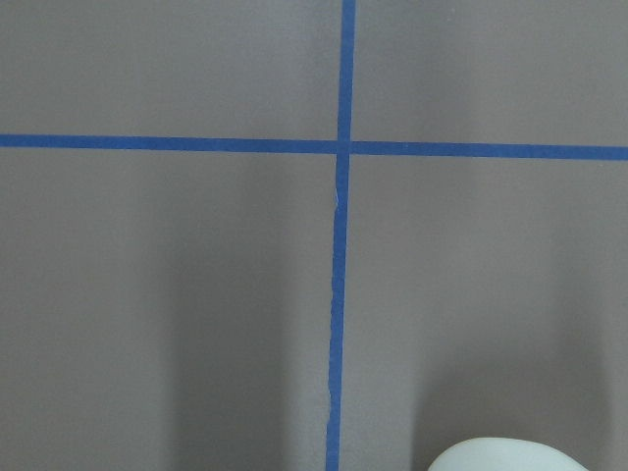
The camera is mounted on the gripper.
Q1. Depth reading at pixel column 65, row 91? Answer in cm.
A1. 35.2 centimeters

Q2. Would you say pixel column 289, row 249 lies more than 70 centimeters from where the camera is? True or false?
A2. False

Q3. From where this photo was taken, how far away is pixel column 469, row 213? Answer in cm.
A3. 33.6 centimeters

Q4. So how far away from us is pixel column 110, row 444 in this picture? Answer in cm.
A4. 34.8 centimeters

